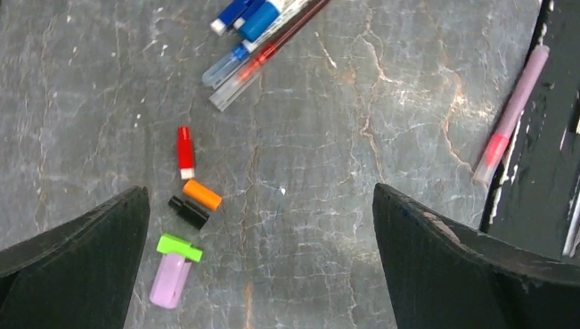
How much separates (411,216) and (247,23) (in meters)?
0.22

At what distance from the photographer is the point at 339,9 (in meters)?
0.31

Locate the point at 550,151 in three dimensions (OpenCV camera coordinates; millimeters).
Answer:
(210, -11, 324)

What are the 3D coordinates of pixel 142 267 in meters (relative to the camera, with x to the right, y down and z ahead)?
(-0.120, 0.084, 0.308)

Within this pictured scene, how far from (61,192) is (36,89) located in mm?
87

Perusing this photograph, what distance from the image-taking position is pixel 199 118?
30.8 cm

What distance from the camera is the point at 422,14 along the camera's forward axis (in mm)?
316

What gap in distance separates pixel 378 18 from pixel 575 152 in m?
0.19

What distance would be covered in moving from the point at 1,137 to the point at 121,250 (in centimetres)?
26.4

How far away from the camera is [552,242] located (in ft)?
1.06

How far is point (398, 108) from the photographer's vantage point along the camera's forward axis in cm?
31.7

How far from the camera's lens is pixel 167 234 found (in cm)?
30.8

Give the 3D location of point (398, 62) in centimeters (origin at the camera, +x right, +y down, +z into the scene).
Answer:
(8.8, -8.3, 31.6)

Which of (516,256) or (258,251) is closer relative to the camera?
(516,256)

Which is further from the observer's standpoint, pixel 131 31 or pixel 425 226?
pixel 131 31

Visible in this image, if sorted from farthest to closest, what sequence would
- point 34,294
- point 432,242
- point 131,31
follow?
point 131,31
point 432,242
point 34,294

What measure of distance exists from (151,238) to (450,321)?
263 millimetres

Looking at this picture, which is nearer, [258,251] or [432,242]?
[432,242]

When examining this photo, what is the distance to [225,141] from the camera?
30.9 cm

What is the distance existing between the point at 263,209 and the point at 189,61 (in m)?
0.14

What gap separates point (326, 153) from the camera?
314 mm

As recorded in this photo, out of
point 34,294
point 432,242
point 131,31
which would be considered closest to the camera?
point 34,294

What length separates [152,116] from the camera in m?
0.31
